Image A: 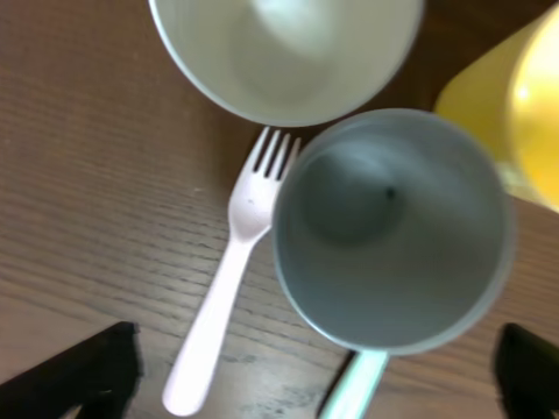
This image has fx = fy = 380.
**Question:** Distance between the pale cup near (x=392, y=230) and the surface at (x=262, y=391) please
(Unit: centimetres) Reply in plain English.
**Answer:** Approximately 11.6cm.

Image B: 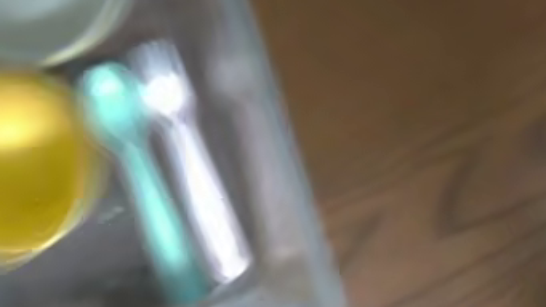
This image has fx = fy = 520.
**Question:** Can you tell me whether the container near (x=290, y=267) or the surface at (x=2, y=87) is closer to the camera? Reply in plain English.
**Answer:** The surface at (x=2, y=87), it seems.

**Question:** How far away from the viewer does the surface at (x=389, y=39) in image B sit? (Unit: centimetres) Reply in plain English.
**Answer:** I'd estimate 39.1cm.

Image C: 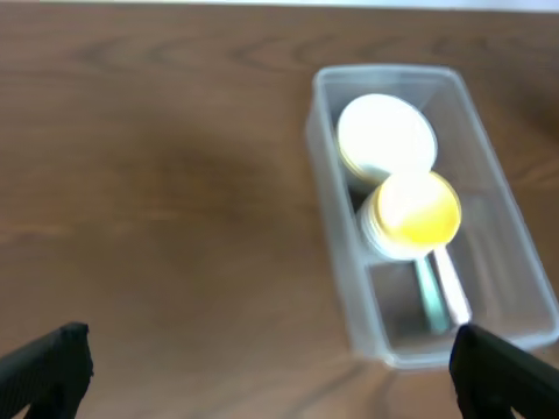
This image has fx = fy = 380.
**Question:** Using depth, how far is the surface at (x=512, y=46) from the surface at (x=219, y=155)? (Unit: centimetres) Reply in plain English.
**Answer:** roughly 56.5cm

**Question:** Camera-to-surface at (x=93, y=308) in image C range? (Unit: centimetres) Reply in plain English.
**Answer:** The surface at (x=93, y=308) in image C sits about 37.2cm away.

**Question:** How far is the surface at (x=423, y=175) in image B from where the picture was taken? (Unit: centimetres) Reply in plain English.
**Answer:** It's roughly 39.0cm from the lens.

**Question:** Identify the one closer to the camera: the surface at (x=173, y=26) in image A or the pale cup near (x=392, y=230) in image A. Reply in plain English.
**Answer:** The surface at (x=173, y=26) in image A is in front.

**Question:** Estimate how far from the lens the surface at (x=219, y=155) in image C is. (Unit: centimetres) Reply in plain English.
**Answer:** I'd say 46.9cm.

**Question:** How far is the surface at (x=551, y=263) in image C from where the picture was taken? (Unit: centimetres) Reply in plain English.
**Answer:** I'd estimate 50.2cm.

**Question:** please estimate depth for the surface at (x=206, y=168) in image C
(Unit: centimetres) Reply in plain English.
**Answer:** It's roughly 45.9cm from the lens.

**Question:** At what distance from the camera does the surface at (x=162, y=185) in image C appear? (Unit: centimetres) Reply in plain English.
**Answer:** The surface at (x=162, y=185) in image C sits about 43.8cm away.

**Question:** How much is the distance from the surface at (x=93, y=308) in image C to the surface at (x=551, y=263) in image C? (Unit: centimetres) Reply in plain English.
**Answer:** approx 55.8cm

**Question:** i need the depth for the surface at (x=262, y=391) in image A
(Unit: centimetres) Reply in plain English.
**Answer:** Close to 21.3cm.

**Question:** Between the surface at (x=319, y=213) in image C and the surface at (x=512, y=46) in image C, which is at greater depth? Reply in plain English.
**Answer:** I think the surface at (x=512, y=46) in image C.

